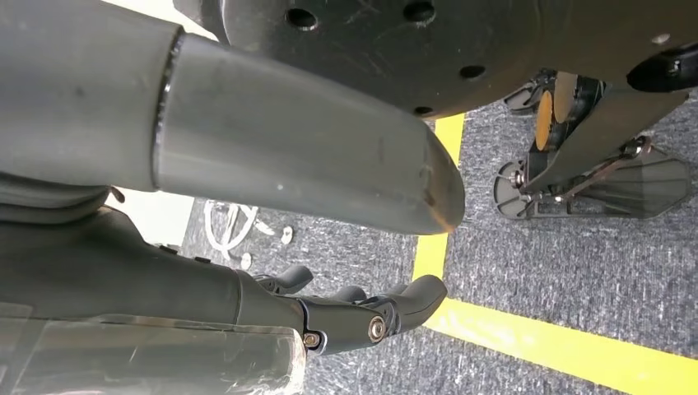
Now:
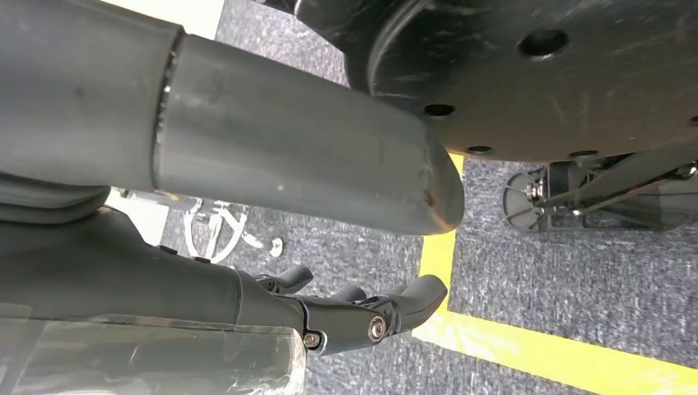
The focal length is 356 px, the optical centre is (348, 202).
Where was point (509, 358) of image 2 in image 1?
[494, 341]
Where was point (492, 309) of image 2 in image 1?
[481, 294]
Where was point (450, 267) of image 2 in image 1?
[444, 254]
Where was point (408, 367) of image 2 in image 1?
[402, 349]
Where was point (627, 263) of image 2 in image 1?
[610, 250]
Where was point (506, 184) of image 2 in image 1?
[498, 173]
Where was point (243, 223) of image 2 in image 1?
[254, 212]
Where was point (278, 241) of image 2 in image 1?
[289, 229]
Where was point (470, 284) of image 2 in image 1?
[461, 270]
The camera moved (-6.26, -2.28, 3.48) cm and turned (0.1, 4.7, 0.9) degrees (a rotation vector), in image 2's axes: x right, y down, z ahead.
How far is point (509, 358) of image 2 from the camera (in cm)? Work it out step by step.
Same point in image 1: (494, 341)
Lens distortion: small
With the camera's turn undone = (494, 341) rotated by (-0.1, -4.7, -0.9) degrees = (463, 336)
Shift in x = 463 − 509 = -46 px
Pixels from centre = 463 − 348 = 115 px
Depth = (focal length × move right − pixels from centre × move ahead) ÷ shift = (356 × (-6.26) − 115 × 3.48) ÷ (-46) = (-2228.56 − 400.2) ÷ (-46) = -2628.76 ÷ (-46) = 57.1 cm
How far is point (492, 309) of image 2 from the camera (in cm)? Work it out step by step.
Same point in image 1: (481, 294)
Lens distortion: small
With the camera's turn undone = (481, 294) rotated by (-0.1, -4.7, -0.9) degrees = (450, 290)
Shift in x = 450 − 492 = -42 px
Pixels from centre = 450 − 348 = 102 px
Depth = (focal length × move right − pixels from centre × move ahead) ÷ shift = (356 × (-6.26) − 102 × 3.48) ÷ (-42) = (-2228.56 − 354.96) ÷ (-42) = -2583.52 ÷ (-42) = 61.5 cm
